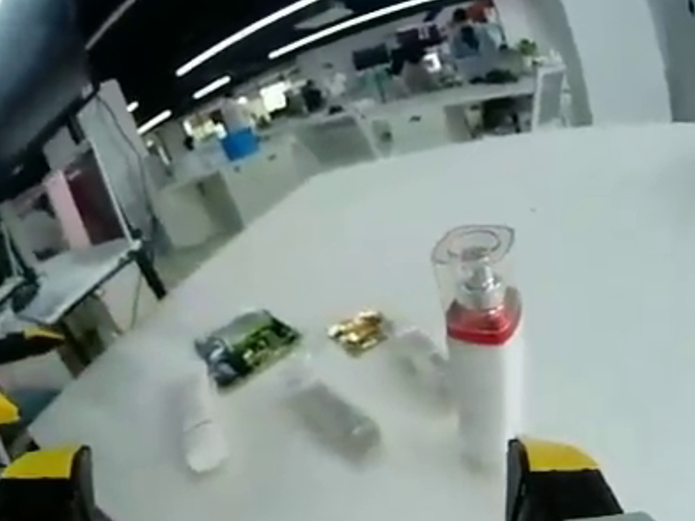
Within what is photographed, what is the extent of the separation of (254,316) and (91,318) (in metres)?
1.618

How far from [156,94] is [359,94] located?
3116 mm

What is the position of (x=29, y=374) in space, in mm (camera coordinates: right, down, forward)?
(-1533, 544, 1277)

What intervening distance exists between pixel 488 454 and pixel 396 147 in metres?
2.412

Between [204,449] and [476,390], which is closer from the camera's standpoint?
[476,390]

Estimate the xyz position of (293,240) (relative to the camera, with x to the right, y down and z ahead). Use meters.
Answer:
(-0.113, -0.043, 0.783)

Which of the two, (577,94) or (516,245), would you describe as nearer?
(516,245)

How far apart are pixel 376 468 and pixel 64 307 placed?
0.595m

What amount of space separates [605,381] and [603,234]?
259mm

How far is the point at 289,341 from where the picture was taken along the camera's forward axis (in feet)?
1.456

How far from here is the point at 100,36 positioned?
2752 mm

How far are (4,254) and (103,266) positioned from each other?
964 millimetres

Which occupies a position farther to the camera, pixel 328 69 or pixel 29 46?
pixel 328 69

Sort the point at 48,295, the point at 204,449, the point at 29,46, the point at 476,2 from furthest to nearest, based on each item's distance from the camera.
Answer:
the point at 476,2
the point at 48,295
the point at 29,46
the point at 204,449

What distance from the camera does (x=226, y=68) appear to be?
16.505ft

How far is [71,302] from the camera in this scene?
0.538 meters

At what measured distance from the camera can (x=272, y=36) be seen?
4987 millimetres

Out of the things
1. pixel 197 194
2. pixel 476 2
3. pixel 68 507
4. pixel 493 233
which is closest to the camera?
pixel 68 507

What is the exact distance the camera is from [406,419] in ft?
0.960

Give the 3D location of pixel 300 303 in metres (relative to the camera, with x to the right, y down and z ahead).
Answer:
(-0.066, 0.062, 0.528)

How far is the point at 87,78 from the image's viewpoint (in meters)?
0.456

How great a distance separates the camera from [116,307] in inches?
67.18

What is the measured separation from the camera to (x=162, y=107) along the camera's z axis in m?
4.948
